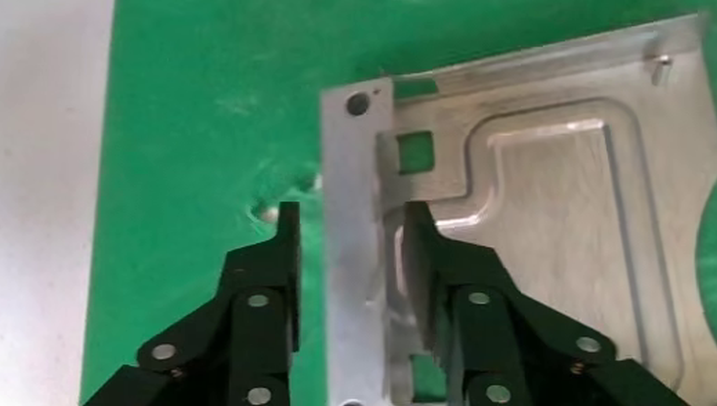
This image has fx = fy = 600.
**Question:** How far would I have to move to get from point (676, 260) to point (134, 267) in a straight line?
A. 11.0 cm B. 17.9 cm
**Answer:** B

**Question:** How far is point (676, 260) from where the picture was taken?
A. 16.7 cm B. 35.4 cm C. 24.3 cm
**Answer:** A

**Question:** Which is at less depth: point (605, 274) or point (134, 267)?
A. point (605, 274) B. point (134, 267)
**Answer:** A

